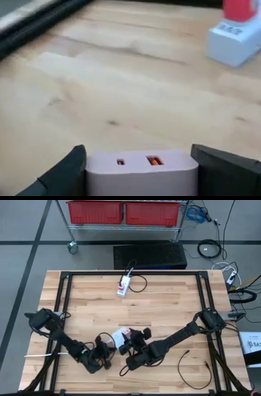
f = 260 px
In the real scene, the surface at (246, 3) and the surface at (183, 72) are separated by 10.5cm, point to point.
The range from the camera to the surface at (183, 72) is 35.1cm.
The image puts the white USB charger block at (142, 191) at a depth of 8.2cm.
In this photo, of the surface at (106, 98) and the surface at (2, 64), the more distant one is the surface at (2, 64).
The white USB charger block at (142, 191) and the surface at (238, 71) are 29.4cm apart.
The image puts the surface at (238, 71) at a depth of 33.9cm.
